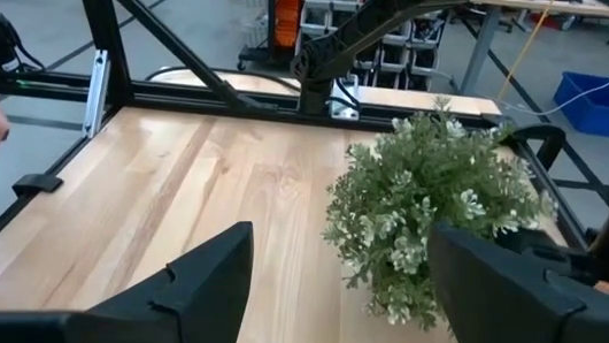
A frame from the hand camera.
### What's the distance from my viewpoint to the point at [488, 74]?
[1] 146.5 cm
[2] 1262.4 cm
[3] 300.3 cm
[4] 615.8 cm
3

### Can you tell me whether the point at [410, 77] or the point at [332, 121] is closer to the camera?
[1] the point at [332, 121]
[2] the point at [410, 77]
1

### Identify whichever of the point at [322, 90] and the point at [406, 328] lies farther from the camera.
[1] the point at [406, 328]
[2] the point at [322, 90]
2

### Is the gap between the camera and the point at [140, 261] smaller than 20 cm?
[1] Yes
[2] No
2

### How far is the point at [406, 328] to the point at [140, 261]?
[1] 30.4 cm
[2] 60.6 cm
1

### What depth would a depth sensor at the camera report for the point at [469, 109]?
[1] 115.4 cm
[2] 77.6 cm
2

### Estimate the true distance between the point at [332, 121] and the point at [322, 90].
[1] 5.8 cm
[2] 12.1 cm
1

